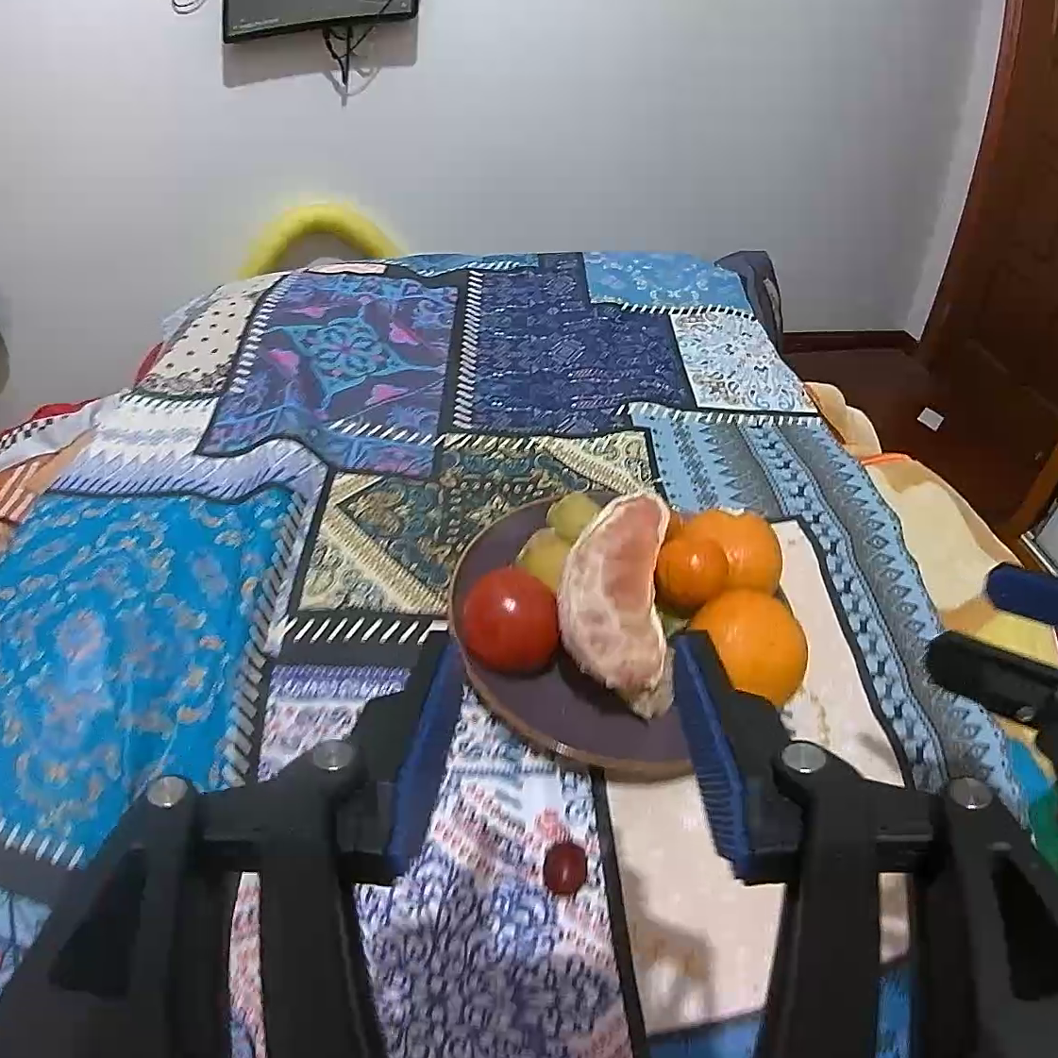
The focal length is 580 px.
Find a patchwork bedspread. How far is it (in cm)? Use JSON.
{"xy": [381, 420], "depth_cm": 43.6}
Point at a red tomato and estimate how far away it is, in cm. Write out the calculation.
Position in the image: (507, 616)
Opposite edges: (508, 565), (508, 674)
Size in the image = 674 - 565 = 109 px
Physical size ≈ 5.3 cm
Depth = focal length × physical size / size in the image = 580 × 5.3 / 109 = 28.2 cm
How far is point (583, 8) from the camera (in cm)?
95.3
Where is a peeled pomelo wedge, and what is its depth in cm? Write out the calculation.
Position in the image: (619, 599)
Opposite edges: (557, 606), (655, 605)
Size in the image = √((655 - 557)² + (606 - 605)²) = 98 px
Physical size ≈ 4.7 cm
Depth = focal length × physical size / size in the image = 580 × 4.7 / 98 = 27.8 cm
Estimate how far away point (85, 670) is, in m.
0.216
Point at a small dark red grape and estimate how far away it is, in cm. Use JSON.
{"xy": [565, 867], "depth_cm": 20.8}
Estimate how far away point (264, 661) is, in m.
0.268
